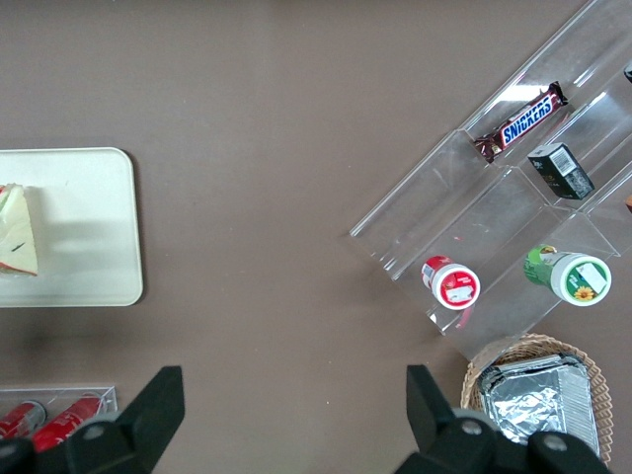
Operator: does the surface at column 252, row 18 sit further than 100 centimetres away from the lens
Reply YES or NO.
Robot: NO
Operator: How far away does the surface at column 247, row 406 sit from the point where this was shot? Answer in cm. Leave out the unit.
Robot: 67.0
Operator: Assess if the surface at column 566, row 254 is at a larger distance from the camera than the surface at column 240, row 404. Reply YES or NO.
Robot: NO
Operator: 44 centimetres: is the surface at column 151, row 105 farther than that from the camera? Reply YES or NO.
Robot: YES
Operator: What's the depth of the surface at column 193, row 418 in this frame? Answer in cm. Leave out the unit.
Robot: 67.4
